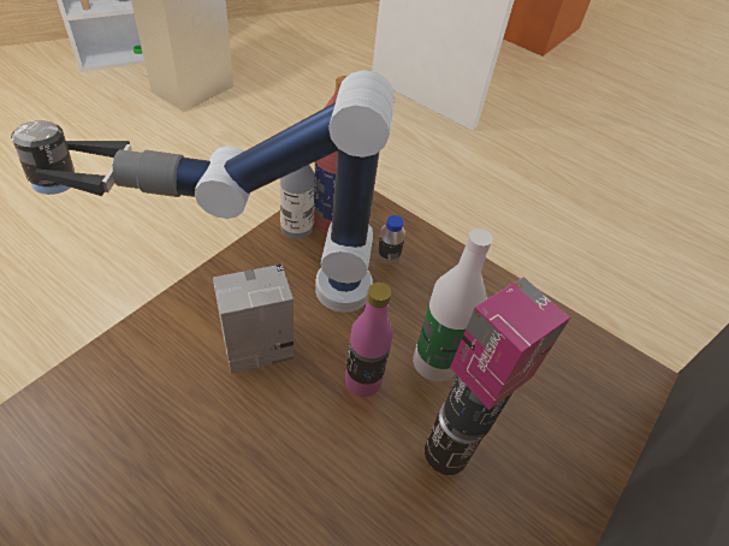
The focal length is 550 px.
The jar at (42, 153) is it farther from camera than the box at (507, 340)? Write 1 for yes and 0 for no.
1
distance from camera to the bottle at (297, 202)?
I'd estimate 100.9 cm.
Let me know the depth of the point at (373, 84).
Estimated at 70.2 cm.
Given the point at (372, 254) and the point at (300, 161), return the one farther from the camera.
The point at (372, 254).
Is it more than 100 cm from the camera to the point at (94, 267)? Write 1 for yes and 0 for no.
1
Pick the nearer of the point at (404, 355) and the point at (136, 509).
It looks like the point at (136, 509) is nearer.
